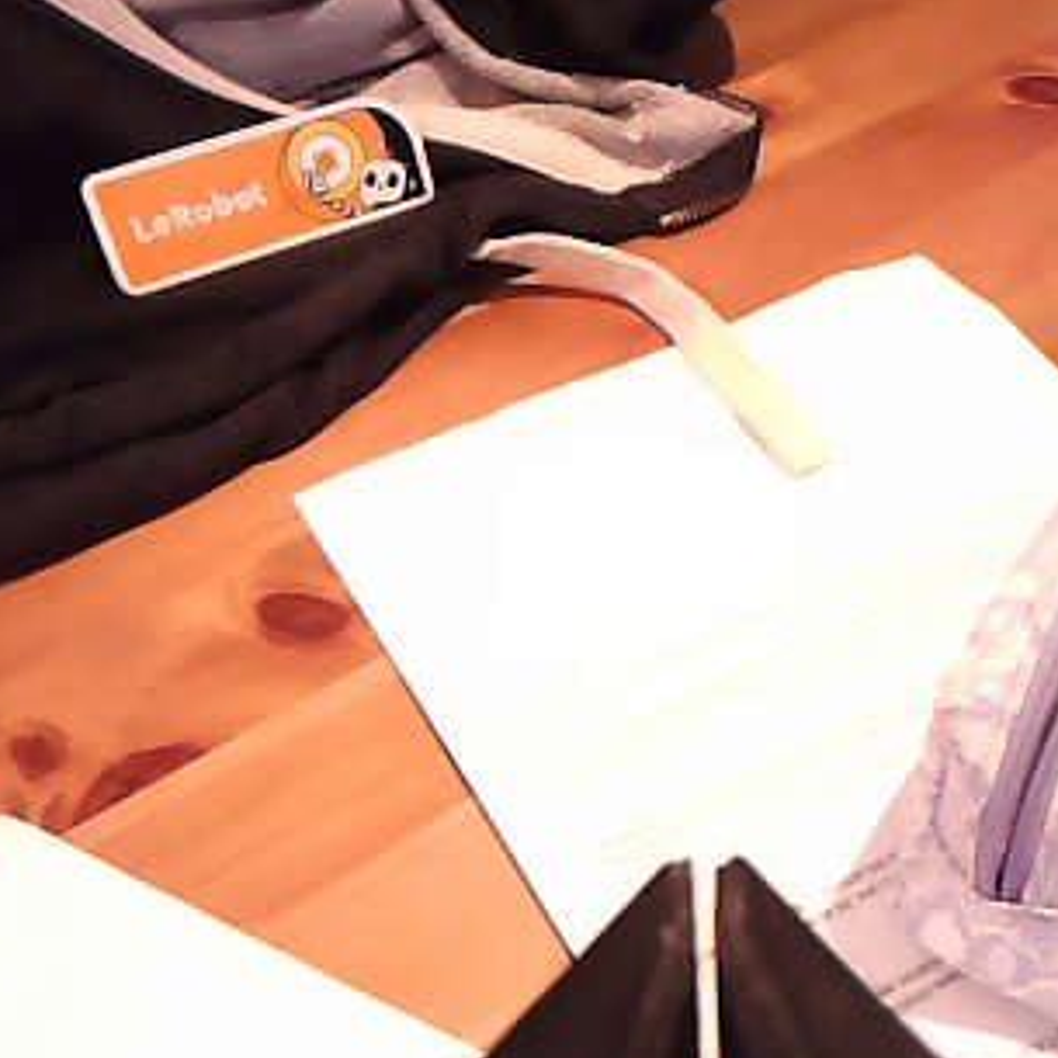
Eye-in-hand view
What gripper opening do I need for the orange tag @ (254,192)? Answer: Approximately 3.6 cm.
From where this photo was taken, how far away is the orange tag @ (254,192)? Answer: Approximately 46.6 cm.
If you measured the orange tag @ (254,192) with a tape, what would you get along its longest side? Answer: Approximately 10.1 cm.
